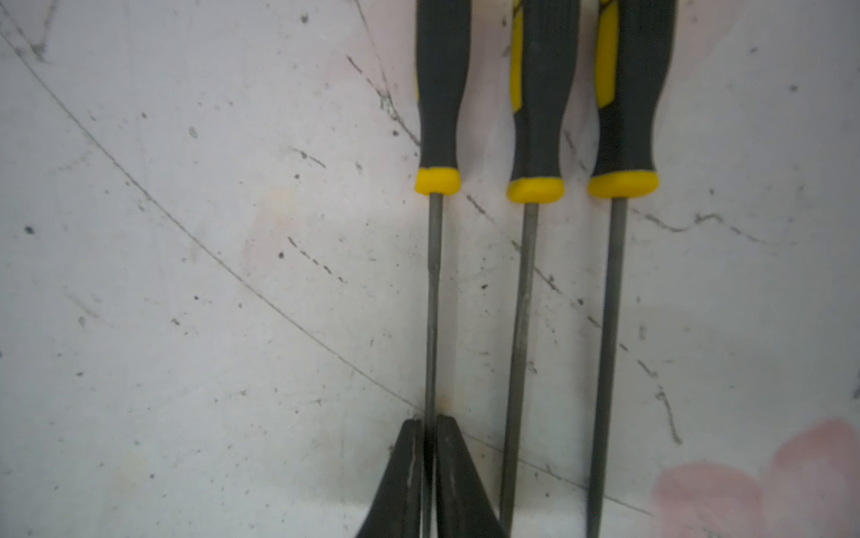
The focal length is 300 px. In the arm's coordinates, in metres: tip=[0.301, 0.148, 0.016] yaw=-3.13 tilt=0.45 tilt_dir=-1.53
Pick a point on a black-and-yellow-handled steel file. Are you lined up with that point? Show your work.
Black-and-yellow-handled steel file: pixel (637, 23)
Spot straight below the gripper: (427, 433)
Gap right in the image ≈ 0.051 m
Gap up in the image ≈ 0.106 m
Image right, in the arm's axes = (cos(yaw), sin(yaw)) = (cos(-3.13), sin(-3.13)) = (-1.000, -0.012)
Image up, in the arm's axes = (-sin(yaw), cos(yaw)) = (0.012, -1.000)
Move = gap right · image right + gap up · image up = 0.051 · (-1.000, -0.012) + 0.106 · (0.012, -1.000) = (-0.050, -0.107) m
Target = tip + move = (0.301, 0.148) + (-0.050, -0.107) = (0.251, 0.041) m
Length of the move = √((-0.050)² + (-0.107)²) = 0.118 m
Lined up (within 0.02 m)? 0.118 ≥ 0.02, so no
